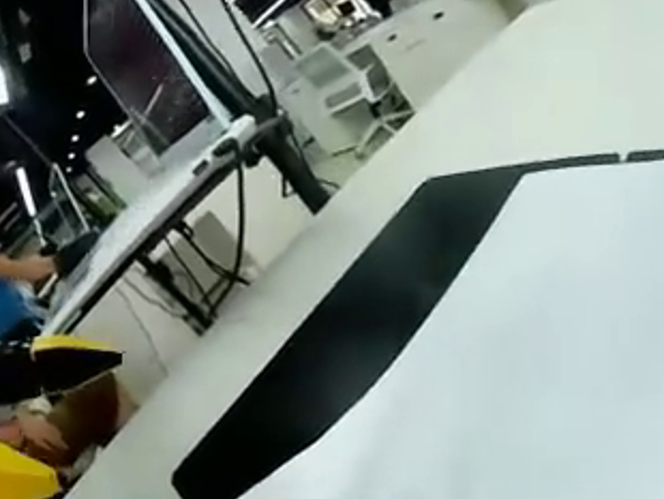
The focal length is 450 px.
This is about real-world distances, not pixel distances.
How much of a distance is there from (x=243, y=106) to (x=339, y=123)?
2.906 m

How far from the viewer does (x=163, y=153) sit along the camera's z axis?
1.969 feet

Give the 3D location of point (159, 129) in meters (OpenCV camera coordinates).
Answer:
(-0.213, -0.160, 0.536)

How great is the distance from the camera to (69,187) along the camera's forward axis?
3.753ft

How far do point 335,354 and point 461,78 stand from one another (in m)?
0.532

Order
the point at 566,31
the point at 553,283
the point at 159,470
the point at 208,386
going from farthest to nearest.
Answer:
the point at 566,31
the point at 208,386
the point at 159,470
the point at 553,283

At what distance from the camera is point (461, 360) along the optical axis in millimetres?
200

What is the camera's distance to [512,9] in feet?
7.981

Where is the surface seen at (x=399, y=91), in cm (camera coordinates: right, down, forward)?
(47.8, -110.1, 298.4)

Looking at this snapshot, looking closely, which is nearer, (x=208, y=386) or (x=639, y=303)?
(x=639, y=303)

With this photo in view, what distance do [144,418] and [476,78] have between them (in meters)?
0.591

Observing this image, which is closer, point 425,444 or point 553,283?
point 425,444

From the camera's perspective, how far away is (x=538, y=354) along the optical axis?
0.173 meters

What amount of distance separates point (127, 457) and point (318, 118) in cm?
328.6

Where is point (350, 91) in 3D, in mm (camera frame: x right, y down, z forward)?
(147, -1115, 3048)

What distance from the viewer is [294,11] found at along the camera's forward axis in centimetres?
492.5

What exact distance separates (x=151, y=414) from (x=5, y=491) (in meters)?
0.274

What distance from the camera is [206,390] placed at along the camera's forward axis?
1.081ft

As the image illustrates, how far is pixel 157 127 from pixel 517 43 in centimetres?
55.4

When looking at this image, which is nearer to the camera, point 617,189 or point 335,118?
point 617,189

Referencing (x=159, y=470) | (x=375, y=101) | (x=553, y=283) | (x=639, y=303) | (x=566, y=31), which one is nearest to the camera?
(x=639, y=303)

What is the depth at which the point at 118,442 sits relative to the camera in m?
0.350

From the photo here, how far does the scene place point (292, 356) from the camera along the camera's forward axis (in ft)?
0.967
